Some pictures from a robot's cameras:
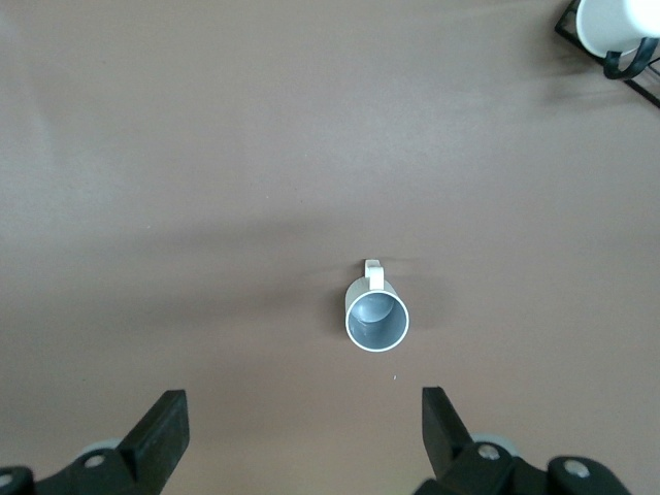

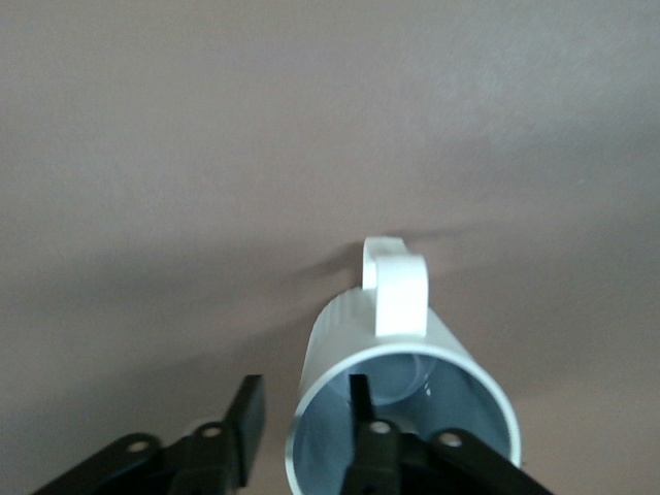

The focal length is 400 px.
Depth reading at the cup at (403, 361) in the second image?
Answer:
21 cm
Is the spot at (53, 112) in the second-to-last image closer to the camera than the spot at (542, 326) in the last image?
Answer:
no
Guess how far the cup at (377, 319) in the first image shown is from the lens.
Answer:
60 cm
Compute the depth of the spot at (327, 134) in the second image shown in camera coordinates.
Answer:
21 cm
